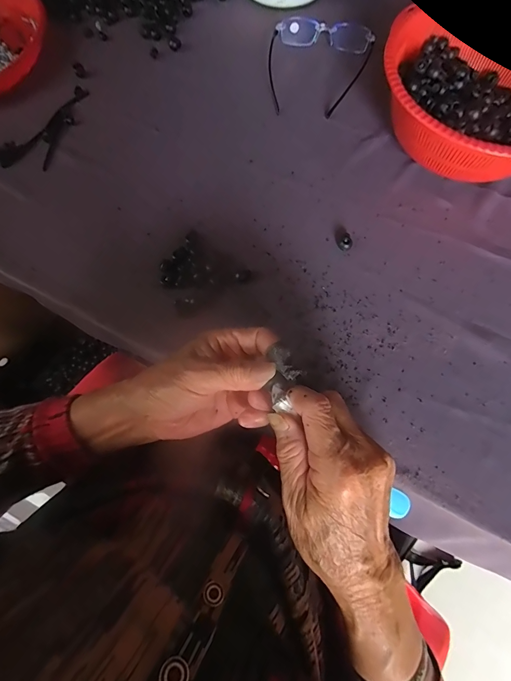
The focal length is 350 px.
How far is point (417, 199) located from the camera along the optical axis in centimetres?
41.3

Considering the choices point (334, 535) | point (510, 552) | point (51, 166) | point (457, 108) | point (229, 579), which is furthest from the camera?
point (51, 166)

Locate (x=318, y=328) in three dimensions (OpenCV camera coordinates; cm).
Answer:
(6.7, -1.3, 36.9)

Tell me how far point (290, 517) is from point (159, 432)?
0.111 metres

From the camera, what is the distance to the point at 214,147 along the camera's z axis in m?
0.440

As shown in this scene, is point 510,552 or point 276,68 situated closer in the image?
point 510,552

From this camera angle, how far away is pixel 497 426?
1.106ft

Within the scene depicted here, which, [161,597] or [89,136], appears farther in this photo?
[89,136]

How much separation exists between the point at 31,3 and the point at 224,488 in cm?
69.8

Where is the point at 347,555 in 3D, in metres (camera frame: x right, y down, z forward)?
(0.055, 0.128, 0.207)

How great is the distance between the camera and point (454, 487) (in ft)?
1.058

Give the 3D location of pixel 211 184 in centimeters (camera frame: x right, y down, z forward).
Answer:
(-5.4, -19.1, 42.6)

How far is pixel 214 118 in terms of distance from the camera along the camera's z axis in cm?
45.5

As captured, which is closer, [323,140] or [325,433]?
[325,433]

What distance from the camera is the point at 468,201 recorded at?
1.340ft

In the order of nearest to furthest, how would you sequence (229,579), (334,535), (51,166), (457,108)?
(334,535), (229,579), (457,108), (51,166)

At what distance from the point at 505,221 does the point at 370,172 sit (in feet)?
0.541

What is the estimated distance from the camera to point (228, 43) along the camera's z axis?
0.491 metres

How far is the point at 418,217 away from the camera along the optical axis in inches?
15.95

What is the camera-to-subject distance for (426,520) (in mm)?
335

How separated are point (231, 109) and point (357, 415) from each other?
417mm

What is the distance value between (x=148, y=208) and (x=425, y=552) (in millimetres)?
885

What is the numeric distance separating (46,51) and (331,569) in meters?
0.705
